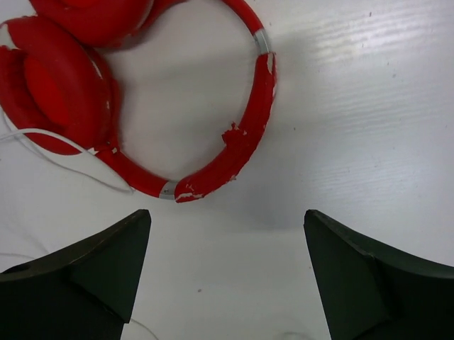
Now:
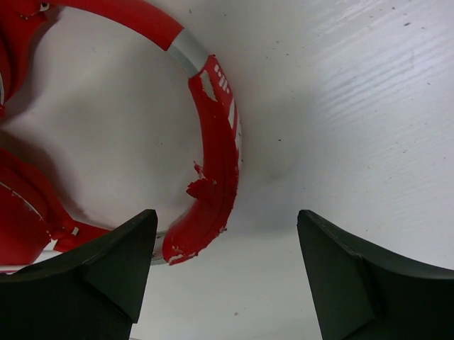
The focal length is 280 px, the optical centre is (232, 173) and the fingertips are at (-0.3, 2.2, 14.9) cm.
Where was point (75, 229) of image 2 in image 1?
[115, 149]
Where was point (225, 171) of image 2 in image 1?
[256, 126]
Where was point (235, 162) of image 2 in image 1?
[265, 122]
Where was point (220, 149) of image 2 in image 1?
[259, 109]
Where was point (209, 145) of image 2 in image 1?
[252, 105]
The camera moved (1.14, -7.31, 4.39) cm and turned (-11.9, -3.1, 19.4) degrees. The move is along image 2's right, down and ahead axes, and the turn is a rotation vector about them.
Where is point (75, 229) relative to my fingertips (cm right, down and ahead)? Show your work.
Match in image 1: (115, 149)
Lens distortion: small
With the camera's turn undone = (115, 149) rotated by (11.9, 3.1, -19.4) degrees = (118, 130)
Shift in y = 130 - 229 = -99 px
Pixels from centre = 130 - 173 = -43 px
Depth = (focal length × move down - pixels from centre × move ahead) / shift = (280 × (-7.31) - (-43) × 4.39) / (-99) = (-2046.8 - (-188.77)) / (-99) = -1858.03 / (-99) = 18.8 cm
Right of the camera = (x - centre x) × depth / focal length = (75 - 232) × 18.8 / 280 = -10.5 cm
Down from the camera = (y - centre y) × depth / focal length = (229 - 173) × 18.8 / 280 = 3.8 cm
Offset = (right, down, depth) - fingertips = (-10.5, 3.8, 18.8) - (-0.3, 2.2, 14.9) = (-10.2, 1.6, 3.9) cm
Between the fingers? no
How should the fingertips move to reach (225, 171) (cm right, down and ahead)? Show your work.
Match in image 1: (256, 126)
Lens distortion: small
With the camera's turn undone = (256, 126) rotated by (11.9, 3.1, -19.4) degrees = (245, 55)
Shift in y = 55 - 171 = -116 px
Pixels from centre = 55 - 173 = -118 px
Depth = (focal length × move down - pixels from centre × move ahead) / shift = (280 × (-7.31) - (-118) × 4.39) / (-116) = (-2046.8 - (-518.02)) / (-116) = -1528.78 / (-116) = 13.2 cm
Right of the camera = (x - centre x) × depth / focal length = (225 - 232) × 13.2 / 280 = -0.3 cm
Down from the camera = (y - centre y) × depth / focal length = (171 - 173) × 13.2 / 280 = -0.1 cm
Offset = (right, down, depth) - fingertips = (-0.3, -0.1, 13.2) - (-0.3, 2.2, 14.9) = (0.0, -2.3, -1.7) cm
Between the fingers? no
